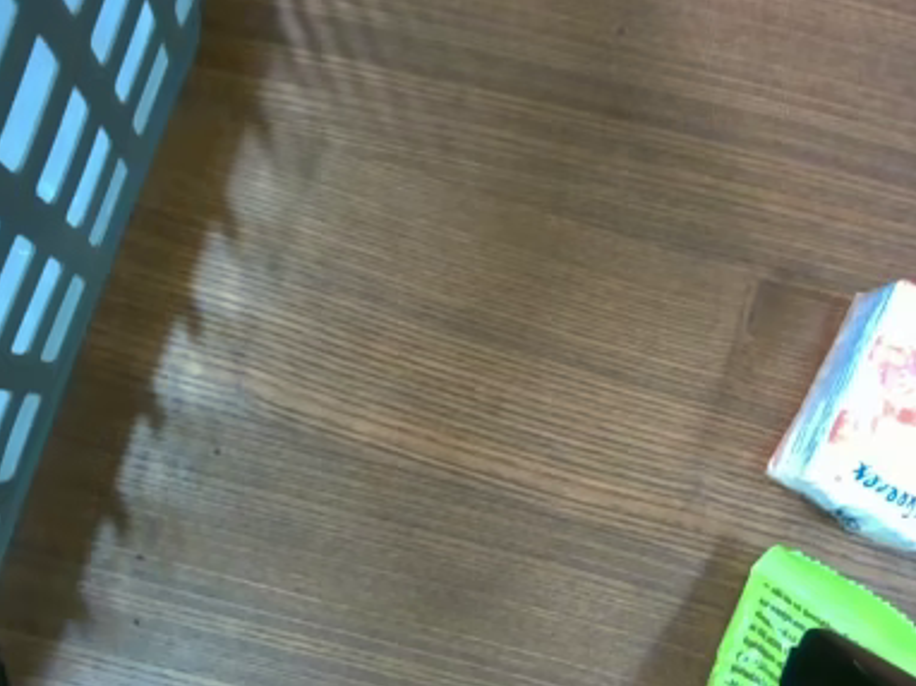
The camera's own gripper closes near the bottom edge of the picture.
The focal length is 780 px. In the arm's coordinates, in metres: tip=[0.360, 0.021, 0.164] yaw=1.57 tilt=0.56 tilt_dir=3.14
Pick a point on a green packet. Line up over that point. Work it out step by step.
Green packet: at (799, 598)
Going straight down, the gripper lands at: (395, 548)
Error right in the picture ≈ 0.131 m
Error up in the picture ≈ -0.014 m
Picture right, in the arm's axes = (cos(yaw), sin(yaw)) = (cos(1.57), sin(1.57)) = (0.001, 1.000)
Picture up, in the arm's axes = (-sin(yaw), cos(yaw)) = (-1.000, 0.001)
Move = error right × picture right + error up × picture up = 0.131 × (0.001, 1.000) + (-0.014) × (-1.000, 0.001) = (0.014, 0.131) m
Goal = tip + move = (0.360, 0.021) + (0.014, 0.131) = (0.374, 0.152) m
Length of the move = √(0.014² + 0.131²) = 0.132 m
Already lined up (within 0.02 m)? 0.132 ≥ 0.02, so no
